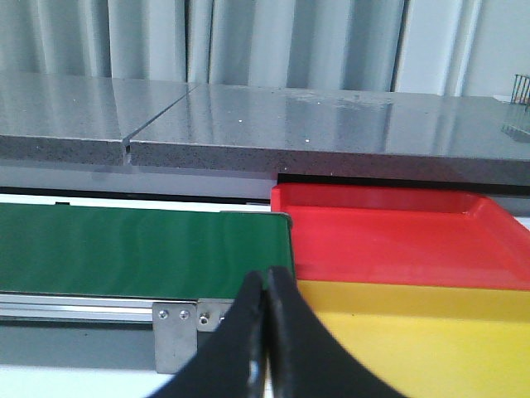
Along the gripper's pointing direction, the yellow tray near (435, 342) lies ahead of the fingertips by 19.9 cm.
The up/down move of the end effector in its own frame that lines it up with the yellow tray is 18.5 cm down.
In this image, the yellow tray sits on the gripper's right.
